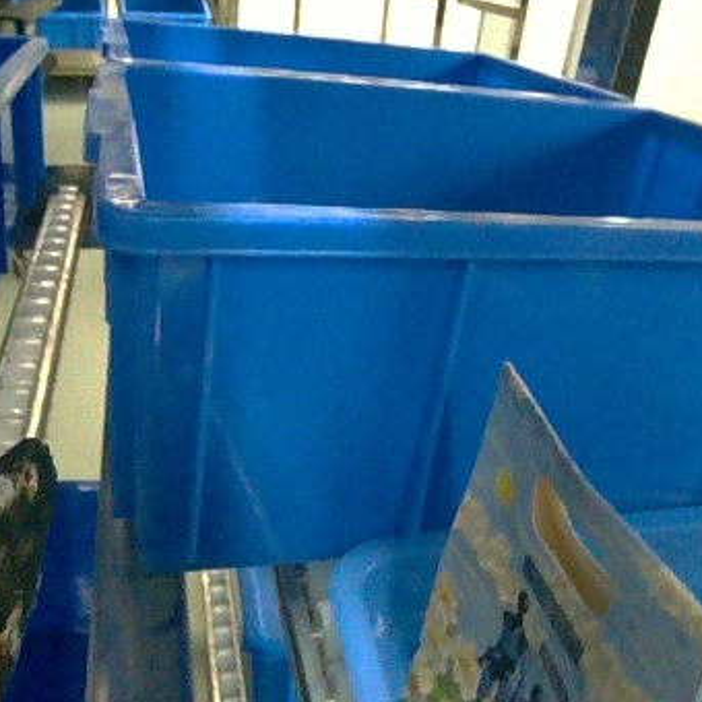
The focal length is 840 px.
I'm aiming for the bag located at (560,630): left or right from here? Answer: right
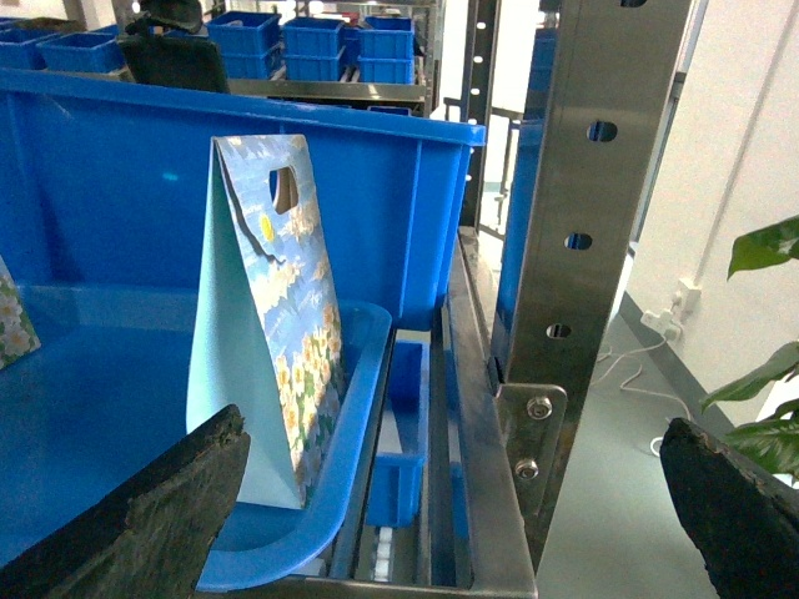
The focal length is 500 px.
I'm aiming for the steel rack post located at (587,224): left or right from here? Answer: right
